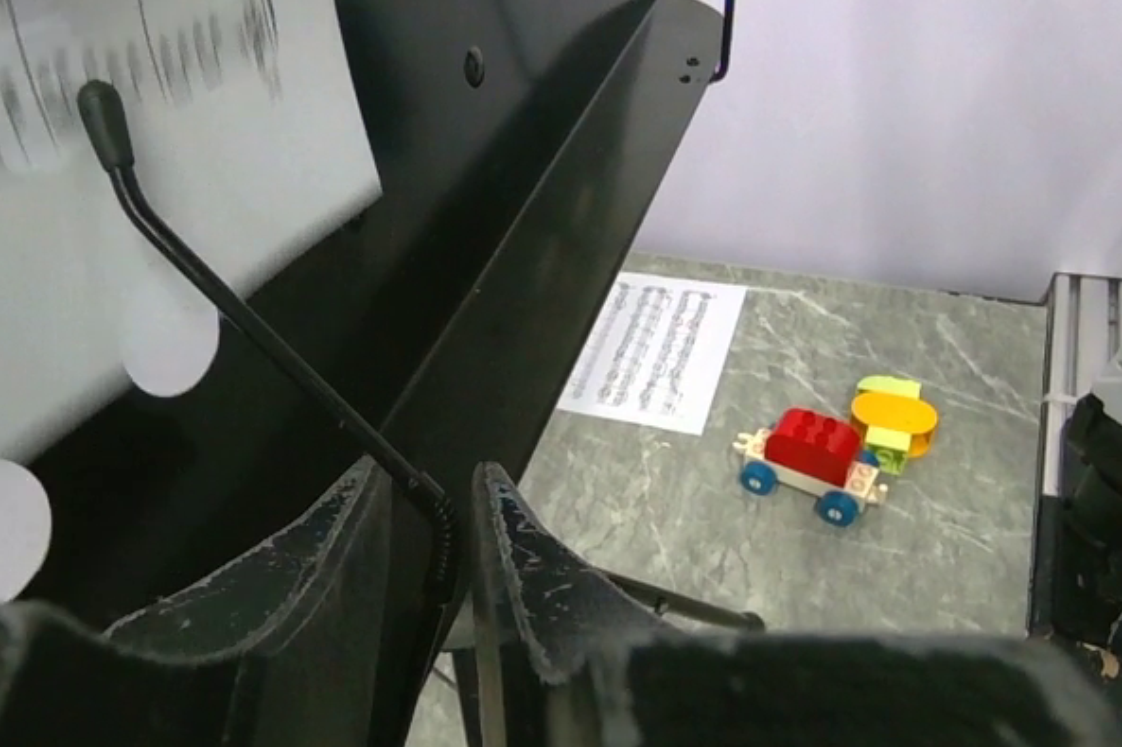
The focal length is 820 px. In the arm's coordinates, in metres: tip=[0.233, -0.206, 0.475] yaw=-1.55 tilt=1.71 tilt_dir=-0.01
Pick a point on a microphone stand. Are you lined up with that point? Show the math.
Microphone stand: pixel (231, 299)
Where the gripper would land if it went straight down: (444, 511)
Offset right in the picture ≈ -0.025 m
Offset up in the picture ≈ 0.011 m
Picture right, in the arm's axes = (cos(yaw), sin(yaw)) = (cos(-1.55), sin(-1.55)) = (0.021, -1.000)
Picture up, in the arm's axes = (-sin(yaw), cos(yaw)) = (1.000, 0.021)
Move = offset right × picture right + offset up × picture up = -0.025 × (0.021, -1.000) + 0.011 × (1.000, 0.021) = (0.010, 0.025) m
New position = tip + move = (0.233, -0.206) + (0.010, 0.025) = (0.243, -0.181) m
Length of the move = √(0.010² + 0.025²) = 0.027 m
Lined up (within 0.02 m)? 0.027 ≥ 0.02, so no
